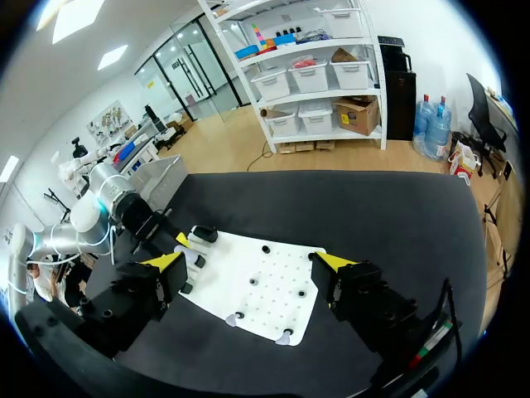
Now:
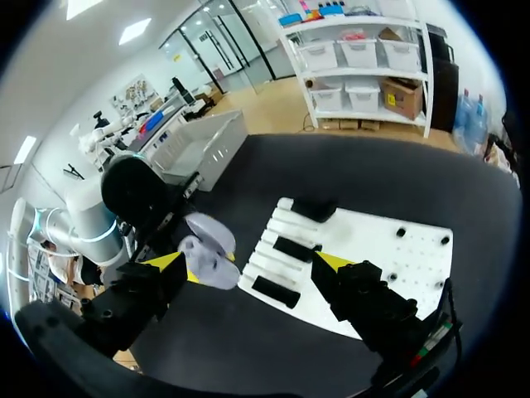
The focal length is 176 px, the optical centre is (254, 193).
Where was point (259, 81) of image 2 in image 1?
[226, 108]
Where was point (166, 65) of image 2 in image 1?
[140, 91]
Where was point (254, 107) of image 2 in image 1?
[220, 135]
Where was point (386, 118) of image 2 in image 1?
[340, 136]
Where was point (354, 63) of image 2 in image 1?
[306, 88]
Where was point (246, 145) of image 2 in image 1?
[184, 184]
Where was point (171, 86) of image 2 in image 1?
[144, 114]
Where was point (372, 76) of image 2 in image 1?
[325, 98]
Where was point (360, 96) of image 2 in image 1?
[313, 120]
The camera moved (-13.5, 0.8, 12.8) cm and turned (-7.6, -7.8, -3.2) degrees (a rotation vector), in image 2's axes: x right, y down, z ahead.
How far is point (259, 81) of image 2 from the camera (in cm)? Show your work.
In image 1: (226, 108)
Lens distortion: too large to triangulate
Depth by eye ~ 301.1 cm
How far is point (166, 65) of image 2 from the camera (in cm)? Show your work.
In image 1: (140, 91)
Lens distortion: too large to triangulate
Depth by eye ~ 318.8 cm
